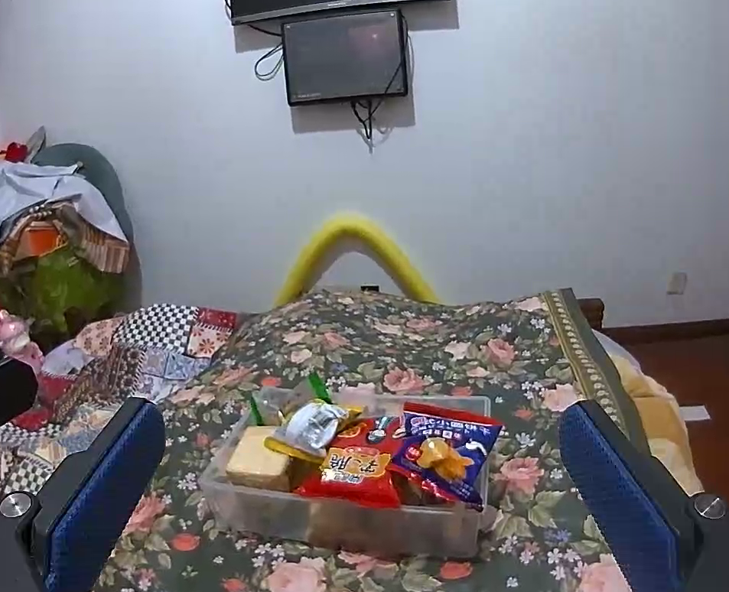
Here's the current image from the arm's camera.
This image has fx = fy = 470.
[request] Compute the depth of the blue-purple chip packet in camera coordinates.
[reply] 1.1 feet
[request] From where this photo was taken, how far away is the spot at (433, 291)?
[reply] 5.6 feet
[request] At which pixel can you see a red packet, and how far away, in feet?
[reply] (351, 472), 1.2 feet
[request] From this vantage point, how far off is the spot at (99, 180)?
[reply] 5.2 feet
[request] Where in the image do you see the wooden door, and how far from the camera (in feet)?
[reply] I can't tell, because I don't see any wooden door.
